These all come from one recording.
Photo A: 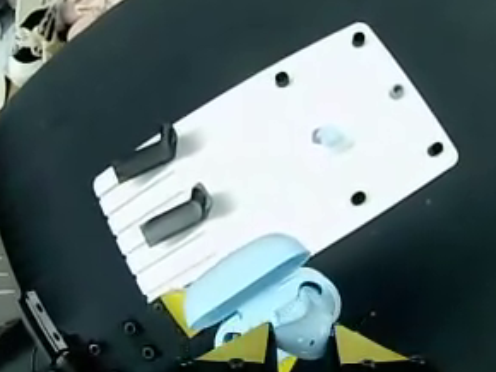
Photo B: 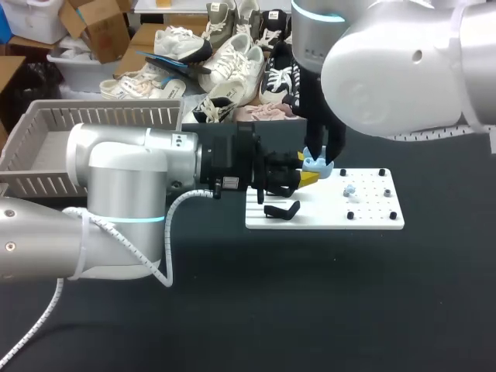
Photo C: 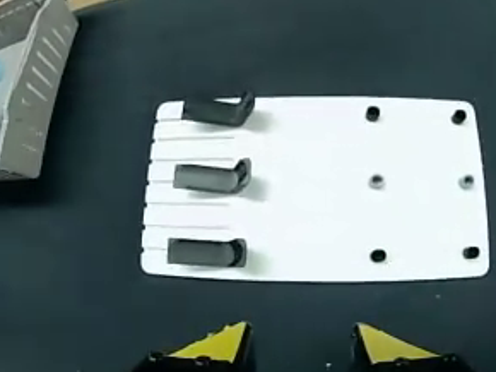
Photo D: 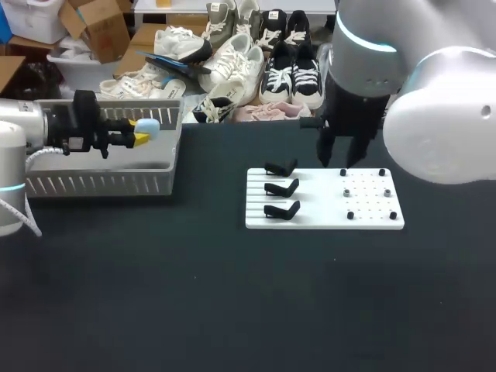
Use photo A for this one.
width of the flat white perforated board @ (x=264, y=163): 0.160 meters
